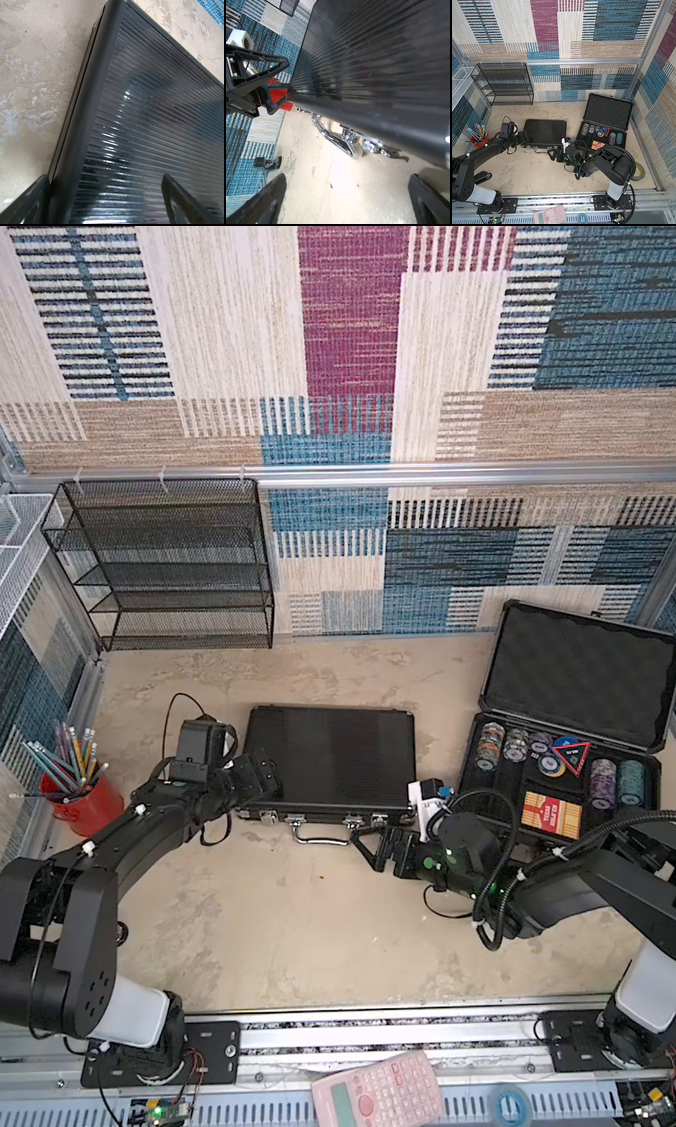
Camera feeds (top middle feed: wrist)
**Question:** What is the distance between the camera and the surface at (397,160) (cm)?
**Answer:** 11.4

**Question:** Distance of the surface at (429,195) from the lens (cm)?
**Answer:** 7.2

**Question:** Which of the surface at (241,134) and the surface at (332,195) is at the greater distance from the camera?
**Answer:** surface at (241,134)

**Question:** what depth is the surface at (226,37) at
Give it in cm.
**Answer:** 22.7

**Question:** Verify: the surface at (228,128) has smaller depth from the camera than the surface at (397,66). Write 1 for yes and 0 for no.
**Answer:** 0

